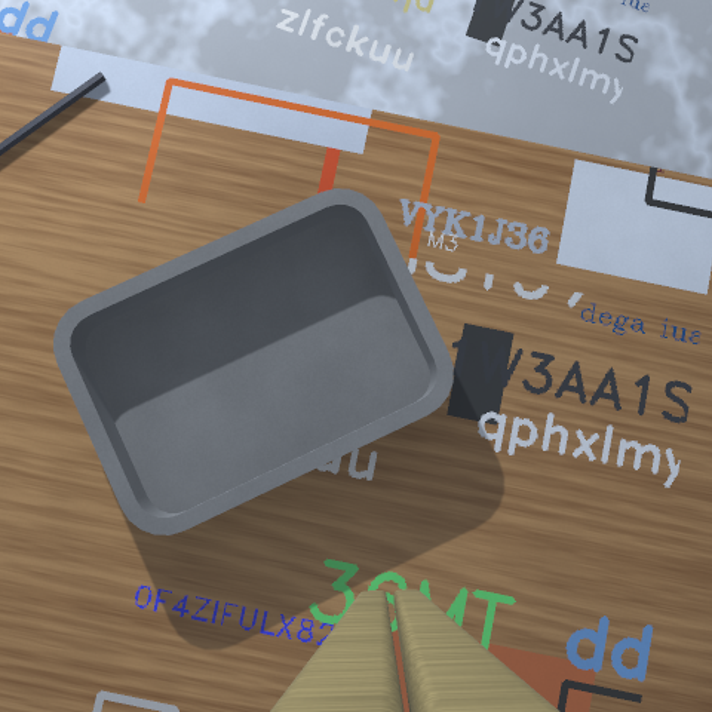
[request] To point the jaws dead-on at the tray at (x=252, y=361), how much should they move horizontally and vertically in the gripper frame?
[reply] 37 millimeters to the left and 13 millimeters up, then it's aligned.
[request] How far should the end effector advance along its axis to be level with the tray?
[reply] 139 millimeters forward.
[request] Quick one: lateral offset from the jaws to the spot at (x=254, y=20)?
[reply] Probably 37 millimeters to the left.
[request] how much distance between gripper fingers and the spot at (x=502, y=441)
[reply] Close to 143 millimeters.
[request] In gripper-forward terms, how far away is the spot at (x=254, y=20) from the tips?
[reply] It's 183 millimeters.
